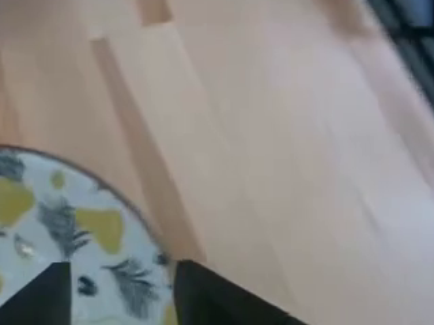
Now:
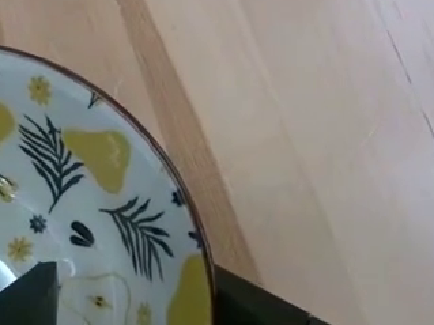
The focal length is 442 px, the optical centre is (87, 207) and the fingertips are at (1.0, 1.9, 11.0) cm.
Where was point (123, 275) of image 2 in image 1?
[120, 318]
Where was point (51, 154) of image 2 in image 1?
[63, 224]
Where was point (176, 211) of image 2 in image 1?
[159, 269]
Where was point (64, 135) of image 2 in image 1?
[76, 211]
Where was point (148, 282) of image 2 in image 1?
[140, 322]
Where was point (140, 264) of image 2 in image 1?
[133, 309]
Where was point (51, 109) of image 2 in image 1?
[65, 192]
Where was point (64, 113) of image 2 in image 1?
[76, 196]
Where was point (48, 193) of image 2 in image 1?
[58, 253]
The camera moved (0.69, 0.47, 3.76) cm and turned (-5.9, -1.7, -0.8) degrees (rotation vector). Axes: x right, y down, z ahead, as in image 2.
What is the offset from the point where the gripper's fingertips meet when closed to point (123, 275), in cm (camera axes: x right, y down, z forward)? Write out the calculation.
Match in image 1: (120, 318)
Lens distortion: small
Corrected for the turn = (120, 318) rotated by (5.9, 1.7, 0.8) degrees = (131, 271)
Parallax in x = 131 − 123 = 8 px, too small to triangulate
Estimated depth ≈ 11.4 cm
Right of the camera = (x − centre x) × depth ÷ focal length = (123 − 87) × 11.4 ÷ 442 = 0.9 cm
Down from the camera = (y − centre y) × depth ÷ focal length = (275 − 207) × 11.4 ÷ 442 = 1.8 cm
From the fingertips = (right, down, depth) − fingertips = (0.9, 1.8, 11.4) − (1.0, 1.9, 11.0) = (-0.1, -0.1, 0.4) cm
Between the fingers? yes
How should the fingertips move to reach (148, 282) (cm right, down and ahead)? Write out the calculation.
Match in image 1: (140, 322)
Lens distortion: small
Corrected for the turn = (140, 322) rotated by (5.9, 1.7, 0.8) degrees = (151, 276)
Parallax in y = 276 − 282 = -6 px, too small to triangulate
Estimated depth ≈ 10.7 cm
Right of the camera = (x − centre x) × depth ÷ focal length = (148 − 87) × 10.7 ÷ 442 = 1.5 cm
Down from the camera = (y − centre y) × depth ÷ focal length = (282 − 207) × 10.7 ÷ 442 = 1.8 cm
From the fingertips = (right, down, depth) − fingertips = (1.5, 1.8, 10.7) − (1.0, 1.9, 11.0) = (0.5, -0.1, -0.3) cm
Between the fingers? yes
